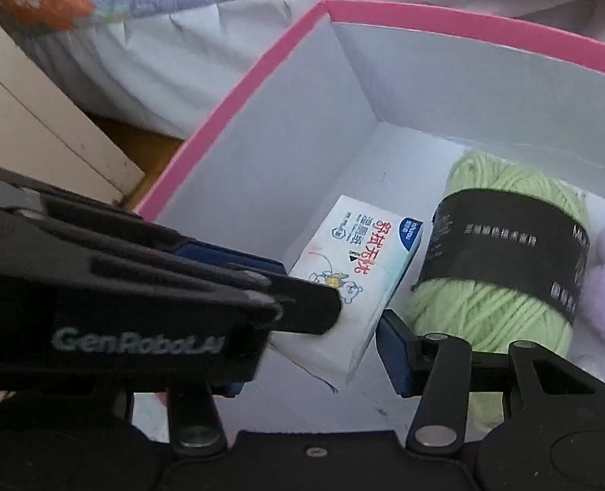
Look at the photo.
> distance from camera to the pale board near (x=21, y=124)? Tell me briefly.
Roughly 28.0 centimetres from the viewpoint.
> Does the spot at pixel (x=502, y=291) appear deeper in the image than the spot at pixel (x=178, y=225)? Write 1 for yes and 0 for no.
0
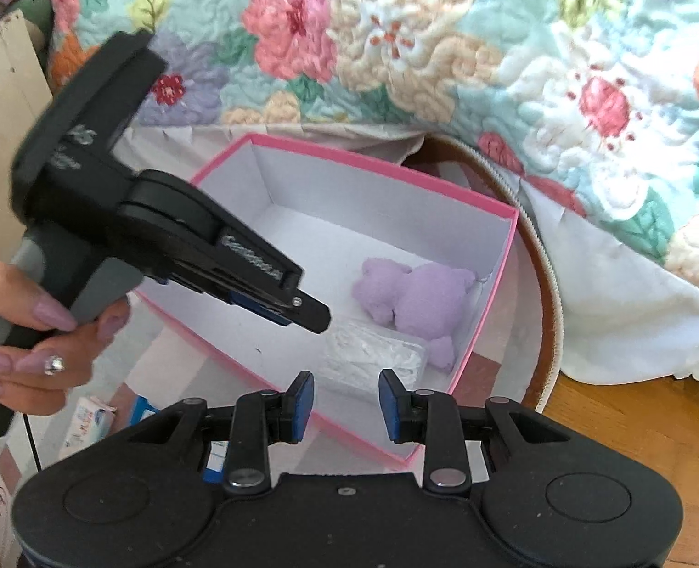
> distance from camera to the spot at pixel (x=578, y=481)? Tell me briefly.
Roughly 4.6 centimetres from the viewpoint.
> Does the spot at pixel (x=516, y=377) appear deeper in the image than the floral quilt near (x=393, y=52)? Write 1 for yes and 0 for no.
1
